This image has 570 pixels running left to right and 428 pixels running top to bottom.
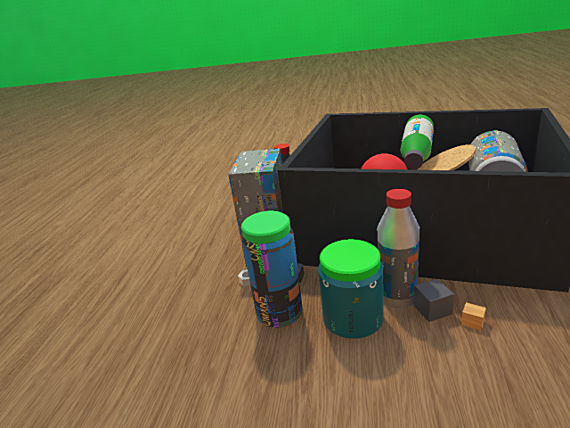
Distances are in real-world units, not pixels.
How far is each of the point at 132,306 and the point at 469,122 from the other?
0.671m

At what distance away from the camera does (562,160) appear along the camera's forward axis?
0.589 metres

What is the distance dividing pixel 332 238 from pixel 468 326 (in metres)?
0.225

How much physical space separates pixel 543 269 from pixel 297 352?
0.349 m

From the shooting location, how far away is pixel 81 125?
180.8 centimetres

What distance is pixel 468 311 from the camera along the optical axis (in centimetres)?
52.7

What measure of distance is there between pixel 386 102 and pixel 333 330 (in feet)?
3.948

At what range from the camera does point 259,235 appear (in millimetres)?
501

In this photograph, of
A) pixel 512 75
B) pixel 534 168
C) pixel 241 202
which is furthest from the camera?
pixel 512 75

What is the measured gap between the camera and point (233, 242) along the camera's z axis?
2.576ft

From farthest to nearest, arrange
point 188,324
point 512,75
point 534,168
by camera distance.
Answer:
point 512,75 → point 534,168 → point 188,324

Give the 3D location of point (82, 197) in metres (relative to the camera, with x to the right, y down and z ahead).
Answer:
(-0.520, -0.042, 1.074)

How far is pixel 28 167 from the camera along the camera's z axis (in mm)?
1359

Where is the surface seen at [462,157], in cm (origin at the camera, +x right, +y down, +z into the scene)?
(28.2, -9.0, 66.4)

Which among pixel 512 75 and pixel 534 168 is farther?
pixel 512 75

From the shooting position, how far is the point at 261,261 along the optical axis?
0.516 meters

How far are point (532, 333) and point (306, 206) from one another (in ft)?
1.104

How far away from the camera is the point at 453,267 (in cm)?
60.6

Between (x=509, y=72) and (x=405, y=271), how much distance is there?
5.144 ft

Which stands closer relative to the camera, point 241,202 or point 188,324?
point 188,324

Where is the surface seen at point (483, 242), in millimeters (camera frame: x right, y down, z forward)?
(271, 38, 572)

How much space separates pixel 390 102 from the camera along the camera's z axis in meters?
1.537
